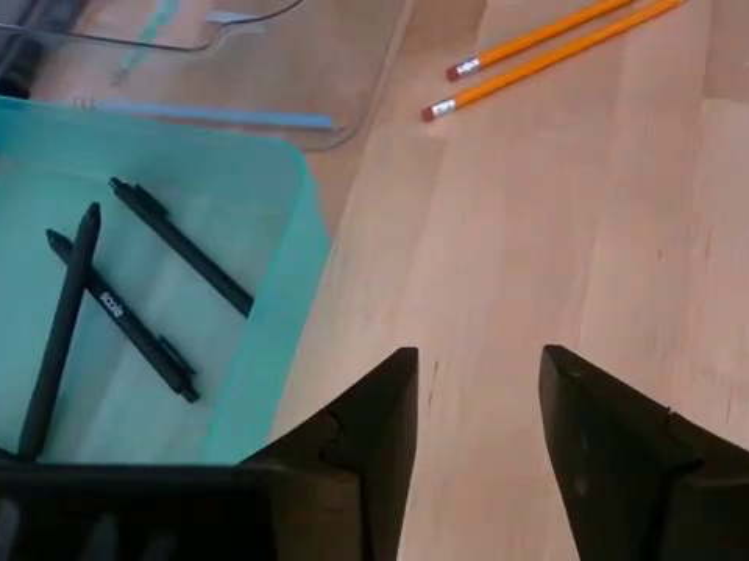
Cutting the photo along a vertical line between the orange pencil near (575, 47) and the black pen near (144, 204), which half, left or right, would the black pen near (144, 204) end up in?
[A] left
[B] right
=> [A]
From the camera's viewpoint, should the black pen near (144, 204) be moved left or right to close the sideways gap to the orange pencil near (575, 47)?
[A] right
[B] left
=> [A]
